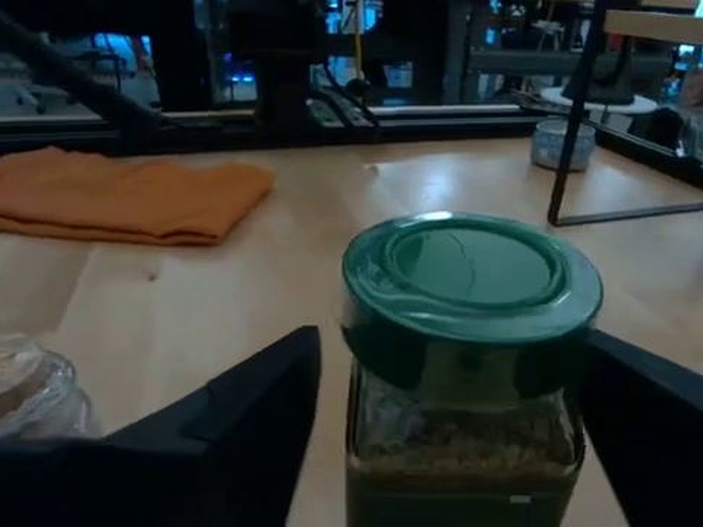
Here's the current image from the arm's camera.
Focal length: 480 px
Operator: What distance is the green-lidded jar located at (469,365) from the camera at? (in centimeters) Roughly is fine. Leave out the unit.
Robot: 8
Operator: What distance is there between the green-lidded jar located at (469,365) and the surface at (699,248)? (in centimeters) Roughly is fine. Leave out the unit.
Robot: 36
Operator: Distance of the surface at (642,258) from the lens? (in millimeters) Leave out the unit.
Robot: 318
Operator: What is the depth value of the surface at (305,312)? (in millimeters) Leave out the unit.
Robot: 259
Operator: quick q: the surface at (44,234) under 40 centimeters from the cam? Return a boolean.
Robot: True
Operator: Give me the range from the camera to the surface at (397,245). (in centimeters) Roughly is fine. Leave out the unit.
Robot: 9
